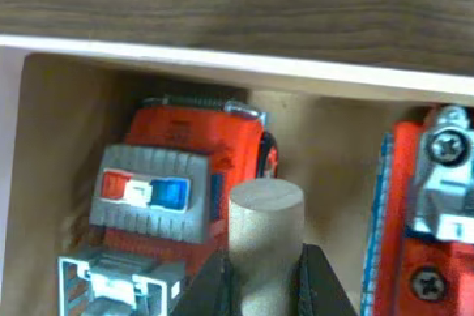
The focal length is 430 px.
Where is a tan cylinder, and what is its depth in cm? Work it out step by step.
Pixel: (265, 200)
Opposite edges: (233, 265), (295, 265)
Size in the image = 295 - 233 = 62 px
Real size ≈ 1.3 cm
Depth = focal length · real size / size in the image = 430 · 1.3 / 62 = 9.0 cm
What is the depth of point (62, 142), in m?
0.142
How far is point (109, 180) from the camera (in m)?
0.142
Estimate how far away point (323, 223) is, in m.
0.192
